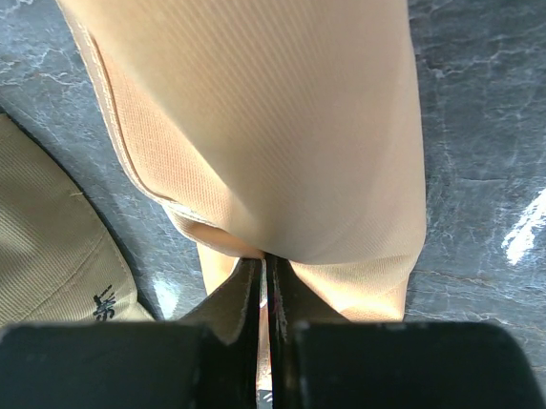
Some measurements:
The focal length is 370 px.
| distance from camera to the point at (450, 280) | 14.0cm |
| distance from camera to the point at (380, 38) | 7.5cm |
| distance from camera to the point at (518, 153) | 9.4cm |
| distance from camera to the point at (325, 390) | 3.1cm |
| distance from camera to the point at (87, 157) | 14.8cm |
| distance from camera to the point at (532, 272) | 12.4cm |
| real distance the point at (532, 272) to the point at (518, 153) | 5.3cm |
| the point at (400, 146) z-depth | 9.5cm |
